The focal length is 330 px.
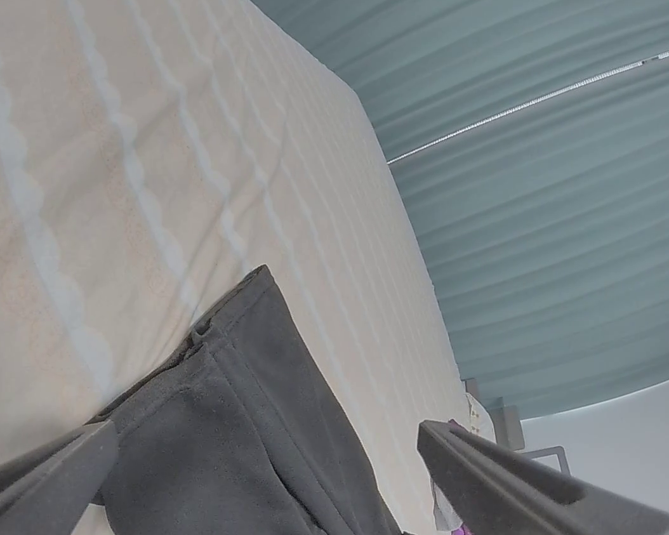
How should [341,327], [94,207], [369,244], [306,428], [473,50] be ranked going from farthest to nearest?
1. [473,50]
2. [369,244]
3. [341,327]
4. [306,428]
5. [94,207]

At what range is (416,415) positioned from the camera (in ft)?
2.018

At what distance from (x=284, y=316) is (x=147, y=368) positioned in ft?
0.413

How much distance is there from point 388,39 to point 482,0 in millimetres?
524

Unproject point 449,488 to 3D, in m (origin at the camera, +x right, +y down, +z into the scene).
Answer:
(0.033, 0.059, 0.079)

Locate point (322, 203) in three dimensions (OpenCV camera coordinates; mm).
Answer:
(-16, -91, 468)

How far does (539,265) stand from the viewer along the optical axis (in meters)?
1.598

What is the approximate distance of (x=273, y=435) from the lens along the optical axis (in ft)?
0.668

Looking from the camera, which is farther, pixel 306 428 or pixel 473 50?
pixel 473 50

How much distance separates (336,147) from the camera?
2.176 ft

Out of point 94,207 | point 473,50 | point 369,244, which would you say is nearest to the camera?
point 94,207

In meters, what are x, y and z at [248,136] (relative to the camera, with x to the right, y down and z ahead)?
(-0.088, -0.140, 0.327)

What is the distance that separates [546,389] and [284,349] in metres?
2.105

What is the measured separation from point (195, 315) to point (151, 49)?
0.227 metres

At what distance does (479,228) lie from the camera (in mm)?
1647

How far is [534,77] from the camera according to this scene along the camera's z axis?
53.25 inches

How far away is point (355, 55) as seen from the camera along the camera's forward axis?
5.142ft

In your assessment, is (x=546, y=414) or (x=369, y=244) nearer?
(x=369, y=244)

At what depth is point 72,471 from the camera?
0.187 ft

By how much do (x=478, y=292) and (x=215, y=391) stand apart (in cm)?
178.8

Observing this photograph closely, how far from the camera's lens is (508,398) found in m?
1.863

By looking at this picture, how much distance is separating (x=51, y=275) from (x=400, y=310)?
67.1 centimetres
